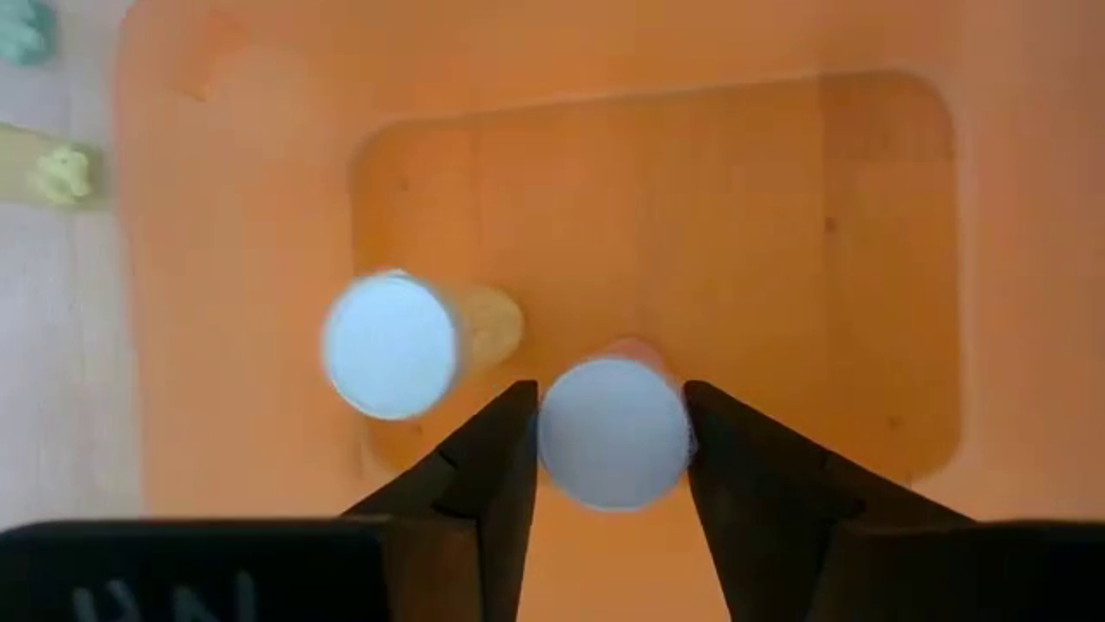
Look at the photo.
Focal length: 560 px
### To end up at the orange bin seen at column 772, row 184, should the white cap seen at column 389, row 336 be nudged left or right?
Right.

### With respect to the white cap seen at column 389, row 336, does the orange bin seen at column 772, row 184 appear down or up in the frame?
Up.

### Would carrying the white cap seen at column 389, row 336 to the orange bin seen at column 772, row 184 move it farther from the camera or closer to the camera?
Farther.

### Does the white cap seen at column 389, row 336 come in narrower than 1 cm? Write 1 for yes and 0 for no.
0

